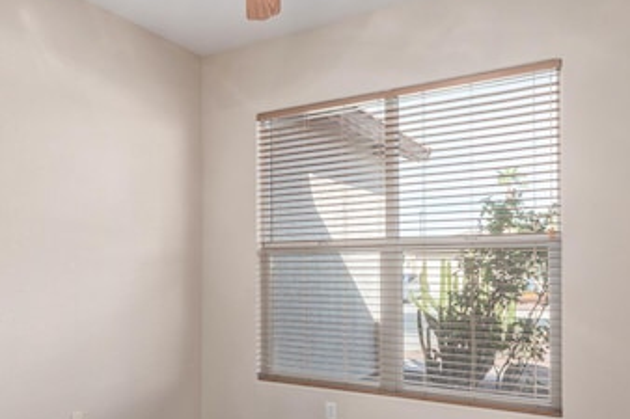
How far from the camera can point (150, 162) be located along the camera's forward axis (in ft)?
12.3

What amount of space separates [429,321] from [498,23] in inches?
66.4

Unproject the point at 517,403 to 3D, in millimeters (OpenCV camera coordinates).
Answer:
(1066, 1047, 3137)

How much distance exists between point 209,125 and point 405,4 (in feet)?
5.13

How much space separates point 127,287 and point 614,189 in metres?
2.73

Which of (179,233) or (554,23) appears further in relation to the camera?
(179,233)

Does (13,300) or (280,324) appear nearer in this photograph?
(13,300)

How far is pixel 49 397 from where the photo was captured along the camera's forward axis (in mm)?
2897

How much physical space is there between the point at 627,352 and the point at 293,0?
8.48 feet

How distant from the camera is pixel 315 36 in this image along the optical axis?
3901 millimetres

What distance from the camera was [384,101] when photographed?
3.64 meters

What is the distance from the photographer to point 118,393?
334cm

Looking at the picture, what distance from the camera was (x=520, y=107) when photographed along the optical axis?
10.7 ft

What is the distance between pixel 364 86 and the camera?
3695 millimetres

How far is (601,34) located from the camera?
122 inches

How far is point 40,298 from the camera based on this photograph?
9.51 ft

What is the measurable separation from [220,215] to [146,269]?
72 centimetres

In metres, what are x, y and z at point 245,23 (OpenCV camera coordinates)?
(-0.47, -1.18, 3.77)

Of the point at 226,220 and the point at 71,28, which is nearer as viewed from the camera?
the point at 71,28

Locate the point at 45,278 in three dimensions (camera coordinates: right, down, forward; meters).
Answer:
(-1.46, 0.37, 2.94)

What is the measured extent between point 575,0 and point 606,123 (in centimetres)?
66
